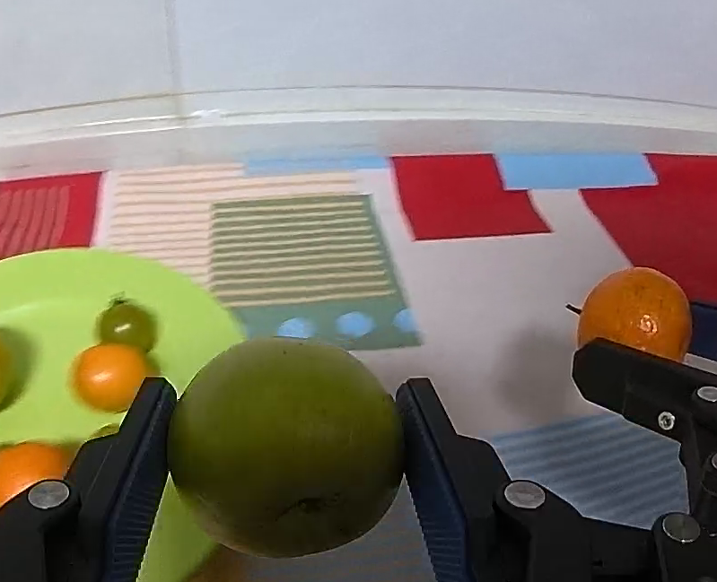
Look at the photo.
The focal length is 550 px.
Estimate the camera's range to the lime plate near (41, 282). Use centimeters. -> Roughly 27.1cm.
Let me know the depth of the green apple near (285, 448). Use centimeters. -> About 9.3cm.
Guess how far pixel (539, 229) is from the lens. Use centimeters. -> The depth is 37.4cm.
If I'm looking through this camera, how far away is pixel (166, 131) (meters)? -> Maybe 0.357m.
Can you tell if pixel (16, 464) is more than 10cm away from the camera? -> Yes.
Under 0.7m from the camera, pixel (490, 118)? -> Yes.
